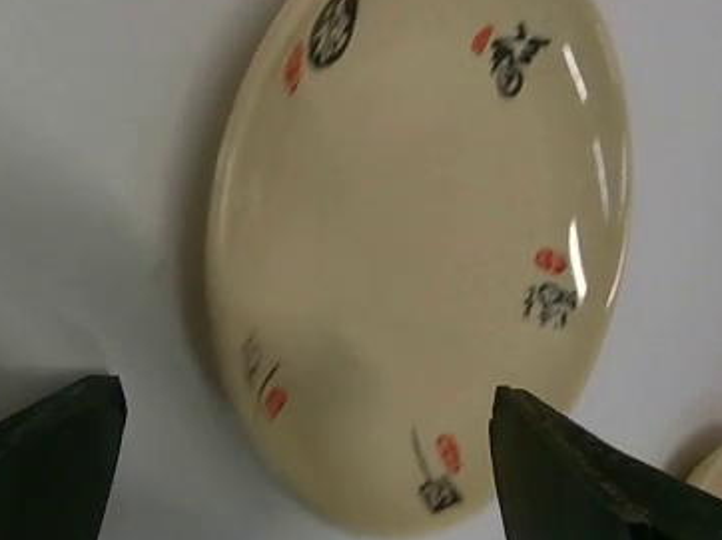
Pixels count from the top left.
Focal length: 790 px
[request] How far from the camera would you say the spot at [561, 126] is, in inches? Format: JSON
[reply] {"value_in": 9.2}
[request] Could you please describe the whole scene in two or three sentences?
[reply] A glossy, cream-coloured oval plate with black and red markings around its rim lies on a plain, pale surface. Two dark gripper fingers reach in from the bottom of the picture, one on the left and one over the plate's lower right edge. Part of another cream-coloured object shows at the lower right edge of the view.
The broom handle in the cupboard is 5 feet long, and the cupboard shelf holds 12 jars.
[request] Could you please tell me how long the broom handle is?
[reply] 5 feet
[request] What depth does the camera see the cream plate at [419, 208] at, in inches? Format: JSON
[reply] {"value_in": 7.9}
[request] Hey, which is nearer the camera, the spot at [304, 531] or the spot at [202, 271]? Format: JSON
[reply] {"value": "spot at [202, 271]"}
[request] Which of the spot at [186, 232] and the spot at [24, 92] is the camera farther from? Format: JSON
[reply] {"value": "spot at [186, 232]"}
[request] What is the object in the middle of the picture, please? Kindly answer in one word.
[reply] Plate
